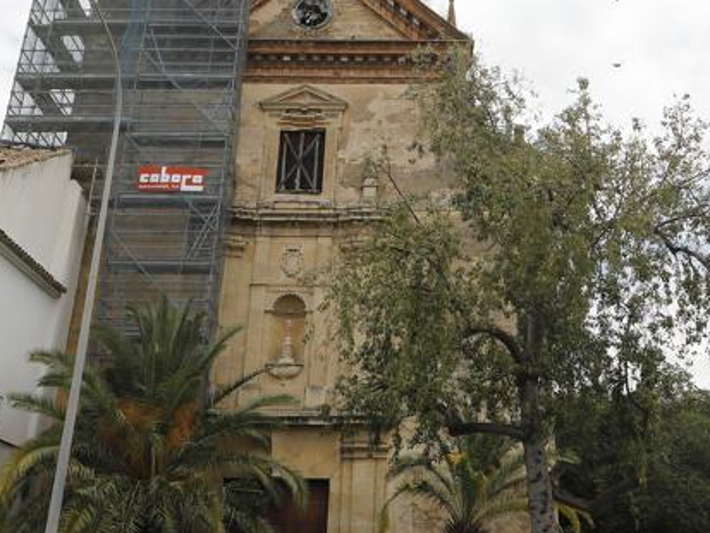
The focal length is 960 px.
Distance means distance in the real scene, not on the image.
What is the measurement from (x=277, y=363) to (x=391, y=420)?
33.9ft

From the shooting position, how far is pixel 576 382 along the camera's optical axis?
16.6 metres

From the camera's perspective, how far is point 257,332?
27.9 m

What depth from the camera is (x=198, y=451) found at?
21983mm

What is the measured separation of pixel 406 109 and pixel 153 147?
7.57 m

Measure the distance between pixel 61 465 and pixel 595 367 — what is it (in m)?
8.71

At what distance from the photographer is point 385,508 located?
23.7 metres

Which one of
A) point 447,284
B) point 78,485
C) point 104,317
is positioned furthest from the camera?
point 104,317

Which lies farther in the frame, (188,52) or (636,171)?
(188,52)

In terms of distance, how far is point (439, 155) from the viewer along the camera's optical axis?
58.4 feet

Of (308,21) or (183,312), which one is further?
(308,21)

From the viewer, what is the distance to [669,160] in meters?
16.7

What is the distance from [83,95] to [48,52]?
63.8 inches

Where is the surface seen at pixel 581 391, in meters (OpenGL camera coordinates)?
(3.94, -2.13, -16.58)

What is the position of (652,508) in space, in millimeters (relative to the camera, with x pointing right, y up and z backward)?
(8344, -6700, -26919)

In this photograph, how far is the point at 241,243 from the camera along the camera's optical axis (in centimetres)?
2865

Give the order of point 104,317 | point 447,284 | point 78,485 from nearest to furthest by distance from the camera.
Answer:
point 447,284 < point 78,485 < point 104,317

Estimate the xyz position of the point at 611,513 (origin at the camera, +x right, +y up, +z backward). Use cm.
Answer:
(761, -722, -2856)

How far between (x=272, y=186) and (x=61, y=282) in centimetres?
656

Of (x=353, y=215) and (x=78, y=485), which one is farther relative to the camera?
(x=353, y=215)

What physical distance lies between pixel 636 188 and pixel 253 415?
11.1m

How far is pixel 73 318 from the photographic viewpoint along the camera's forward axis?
2781 cm

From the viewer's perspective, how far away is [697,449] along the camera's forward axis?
27.8 meters
